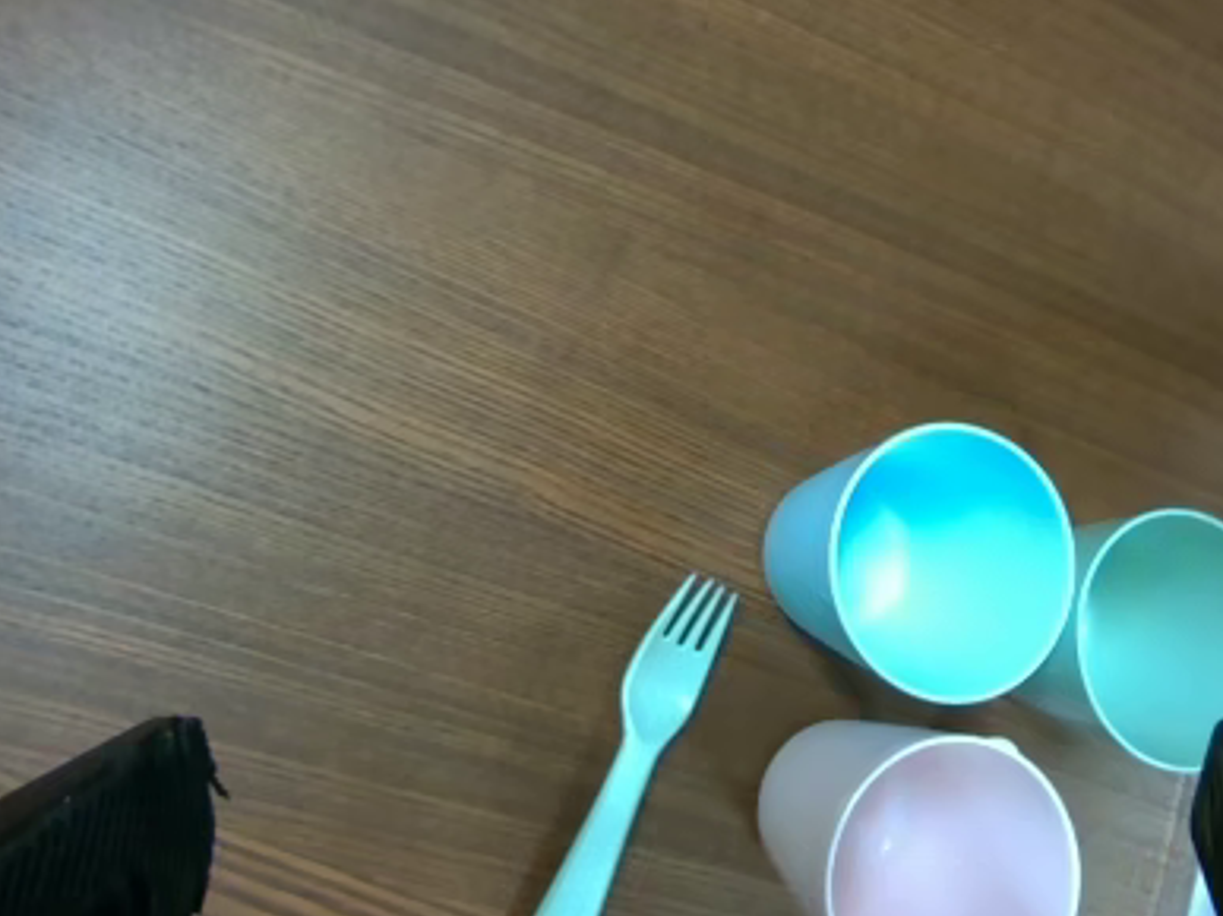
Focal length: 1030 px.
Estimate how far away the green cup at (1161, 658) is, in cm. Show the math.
Actual size ~ 7.4 cm
Edge pixels: (1129, 749), (1213, 518)
Size in pixels = sqrt((1213 - 1129)**2 + (749 - 518)**2) = 246 px
Distance from the camera = focal length * actual size / size in pixels = 1030 * 7.4 / 246 = 31.0 cm
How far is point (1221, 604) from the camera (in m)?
0.323
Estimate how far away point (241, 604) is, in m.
0.305
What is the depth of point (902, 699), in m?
0.361
